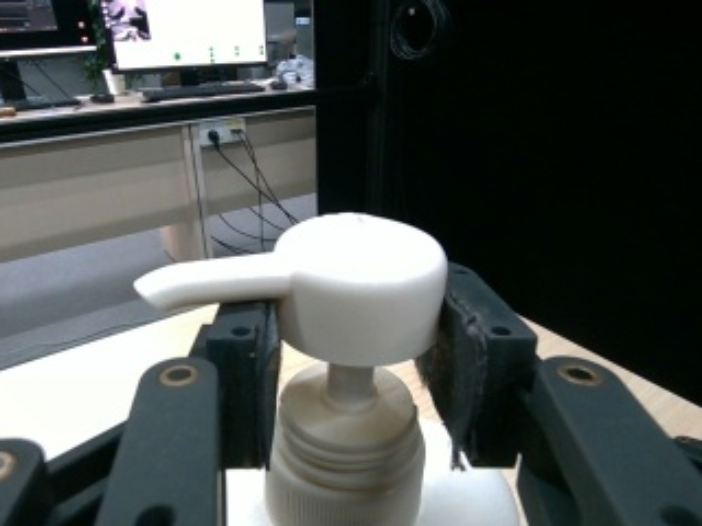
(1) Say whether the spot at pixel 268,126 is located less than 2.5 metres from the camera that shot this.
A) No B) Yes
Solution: B) Yes
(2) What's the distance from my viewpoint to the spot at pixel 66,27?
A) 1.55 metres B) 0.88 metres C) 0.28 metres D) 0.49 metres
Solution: A) 1.55 metres
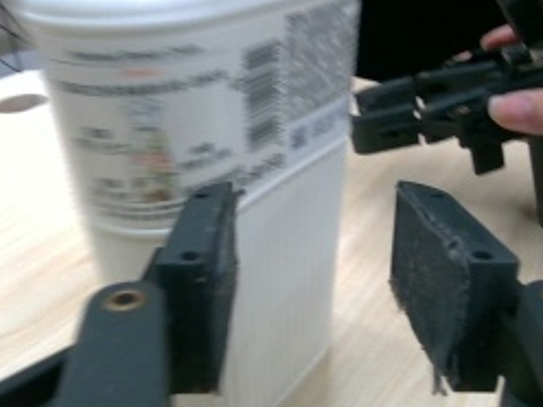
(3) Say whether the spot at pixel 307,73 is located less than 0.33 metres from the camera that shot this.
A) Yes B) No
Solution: A) Yes
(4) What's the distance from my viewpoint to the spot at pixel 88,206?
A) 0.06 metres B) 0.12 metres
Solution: B) 0.12 metres
